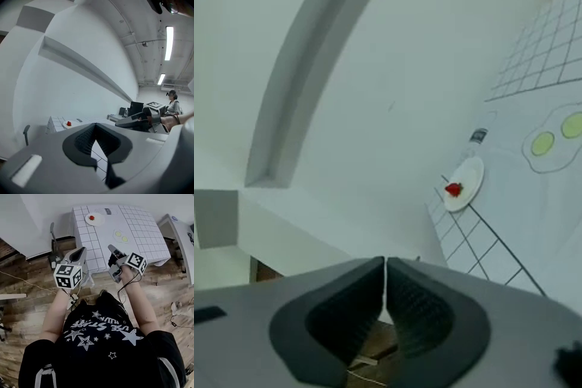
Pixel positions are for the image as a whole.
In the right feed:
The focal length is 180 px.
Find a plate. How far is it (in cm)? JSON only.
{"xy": [467, 182], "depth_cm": 45.1}
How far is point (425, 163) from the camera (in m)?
0.70
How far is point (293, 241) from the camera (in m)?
0.71
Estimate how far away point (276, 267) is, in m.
0.78
